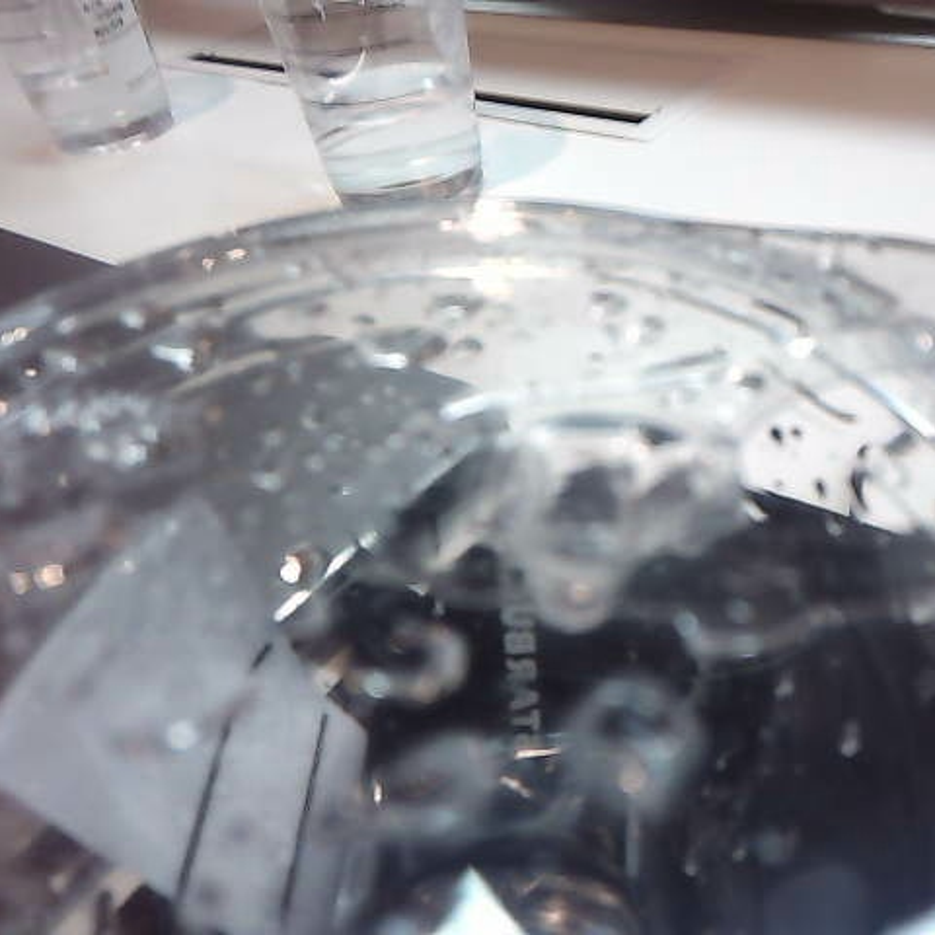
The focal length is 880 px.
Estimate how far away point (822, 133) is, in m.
0.394
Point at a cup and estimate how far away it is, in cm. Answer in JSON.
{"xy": [378, 73], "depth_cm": 33.1}
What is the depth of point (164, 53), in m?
0.630
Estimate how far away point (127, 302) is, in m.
0.289
